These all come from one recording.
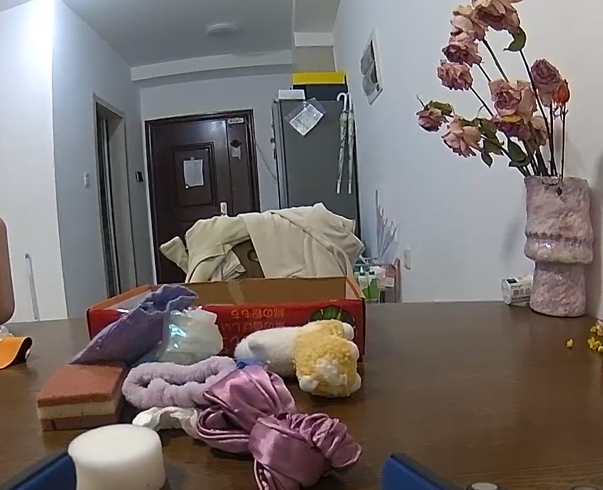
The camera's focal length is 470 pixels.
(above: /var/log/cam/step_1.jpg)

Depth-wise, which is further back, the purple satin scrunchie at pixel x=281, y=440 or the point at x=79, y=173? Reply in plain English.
Depth comparison of the purple satin scrunchie at pixel x=281, y=440 and the point at x=79, y=173: the farther is the point at x=79, y=173.

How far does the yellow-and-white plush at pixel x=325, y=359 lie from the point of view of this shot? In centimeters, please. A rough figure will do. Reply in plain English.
The estimated depth of the yellow-and-white plush at pixel x=325, y=359 from the camera is 39cm.

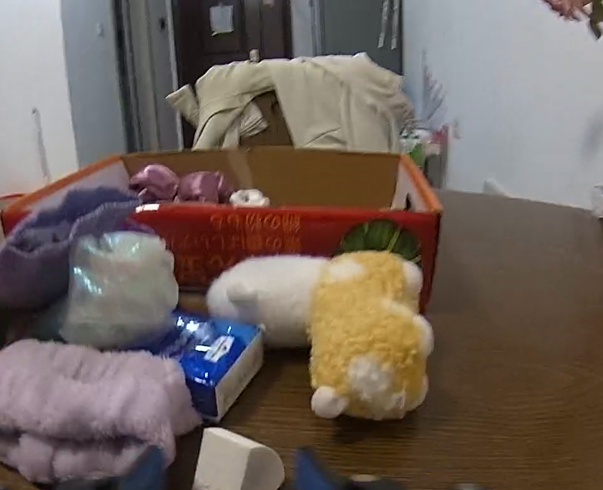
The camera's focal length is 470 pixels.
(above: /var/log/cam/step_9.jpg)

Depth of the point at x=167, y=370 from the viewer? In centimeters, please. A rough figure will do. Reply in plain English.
The point at x=167, y=370 has a depth from the camera of 19cm.

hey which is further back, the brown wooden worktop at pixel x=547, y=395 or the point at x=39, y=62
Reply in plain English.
Of the pair the brown wooden worktop at pixel x=547, y=395 and the point at x=39, y=62, the one farther out is the point at x=39, y=62.

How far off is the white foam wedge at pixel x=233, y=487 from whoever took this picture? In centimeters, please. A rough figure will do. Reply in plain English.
Measured from the camera, the white foam wedge at pixel x=233, y=487 is 14cm away.

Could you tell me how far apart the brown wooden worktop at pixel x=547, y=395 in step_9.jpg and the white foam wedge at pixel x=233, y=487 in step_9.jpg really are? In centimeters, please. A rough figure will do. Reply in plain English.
A straight line from the brown wooden worktop at pixel x=547, y=395 in step_9.jpg to the white foam wedge at pixel x=233, y=487 in step_9.jpg would be 19cm long.

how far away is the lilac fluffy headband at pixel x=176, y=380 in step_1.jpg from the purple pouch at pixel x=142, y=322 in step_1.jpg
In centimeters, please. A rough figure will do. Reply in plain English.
The distance separating the purple pouch at pixel x=142, y=322 in step_1.jpg and the lilac fluffy headband at pixel x=176, y=380 in step_1.jpg is roughly 8cm.

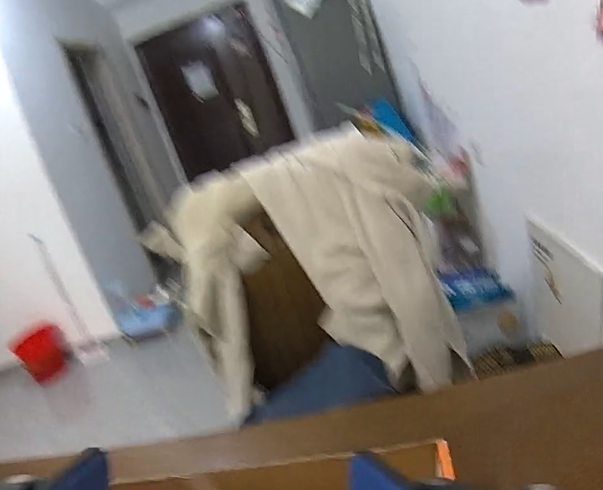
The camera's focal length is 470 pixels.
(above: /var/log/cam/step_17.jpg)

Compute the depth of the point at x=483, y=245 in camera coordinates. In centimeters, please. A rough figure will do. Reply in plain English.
The z-distance from the camera to the point at x=483, y=245 is 176cm.

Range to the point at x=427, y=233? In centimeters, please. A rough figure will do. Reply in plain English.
The range from the camera to the point at x=427, y=233 is 90cm.

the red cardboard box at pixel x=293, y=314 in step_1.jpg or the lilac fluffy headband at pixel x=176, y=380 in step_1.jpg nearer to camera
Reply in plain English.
Comparing the red cardboard box at pixel x=293, y=314 in step_1.jpg and the lilac fluffy headband at pixel x=176, y=380 in step_1.jpg, the smaller distance from the camera belongs to the lilac fluffy headband.

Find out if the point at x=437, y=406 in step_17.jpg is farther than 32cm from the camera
yep

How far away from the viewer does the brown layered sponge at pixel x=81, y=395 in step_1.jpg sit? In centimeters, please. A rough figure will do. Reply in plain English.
The brown layered sponge at pixel x=81, y=395 in step_1.jpg is at a depth of 34cm.

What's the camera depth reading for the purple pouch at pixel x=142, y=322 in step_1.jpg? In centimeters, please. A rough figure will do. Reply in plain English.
The scene depth at the purple pouch at pixel x=142, y=322 in step_1.jpg is 40cm.

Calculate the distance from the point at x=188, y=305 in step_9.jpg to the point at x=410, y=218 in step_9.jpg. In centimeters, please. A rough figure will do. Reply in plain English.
From the point at x=188, y=305 in step_9.jpg to the point at x=410, y=218 in step_9.jpg it is 16cm.

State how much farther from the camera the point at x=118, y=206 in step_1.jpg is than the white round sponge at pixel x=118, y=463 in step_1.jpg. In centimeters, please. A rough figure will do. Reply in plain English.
The additional distance from the camera to the point at x=118, y=206 in step_1.jpg, beyond the white round sponge at pixel x=118, y=463 in step_1.jpg, is 393cm.

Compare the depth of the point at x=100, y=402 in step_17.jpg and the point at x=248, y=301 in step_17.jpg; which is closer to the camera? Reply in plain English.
Checking the point at x=100, y=402 in step_17.jpg against the point at x=248, y=301 in step_17.jpg, the one with less depth is the point at x=248, y=301 in step_17.jpg.

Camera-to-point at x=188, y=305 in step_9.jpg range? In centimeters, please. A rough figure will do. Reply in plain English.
The point at x=188, y=305 in step_9.jpg has a depth from the camera of 31cm.

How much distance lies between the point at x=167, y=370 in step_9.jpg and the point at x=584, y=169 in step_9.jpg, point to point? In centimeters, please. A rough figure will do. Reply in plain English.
Taking depth into account, the point at x=167, y=370 in step_9.jpg and the point at x=584, y=169 in step_9.jpg are 96cm apart.

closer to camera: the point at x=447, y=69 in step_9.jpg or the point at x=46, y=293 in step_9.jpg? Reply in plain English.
From the camera's viewpoint, the closer of the point at x=447, y=69 in step_9.jpg and the point at x=46, y=293 in step_9.jpg is the point at x=46, y=293 in step_9.jpg.

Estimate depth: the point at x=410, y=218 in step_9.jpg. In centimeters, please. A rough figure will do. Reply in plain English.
The distance between the lens and the point at x=410, y=218 in step_9.jpg is 29cm.

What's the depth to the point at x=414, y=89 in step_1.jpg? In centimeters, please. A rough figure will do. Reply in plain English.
From the lens, the point at x=414, y=89 in step_1.jpg is about 179cm away.

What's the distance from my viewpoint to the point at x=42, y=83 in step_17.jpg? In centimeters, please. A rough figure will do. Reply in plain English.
The point at x=42, y=83 in step_17.jpg has a depth from the camera of 251cm.

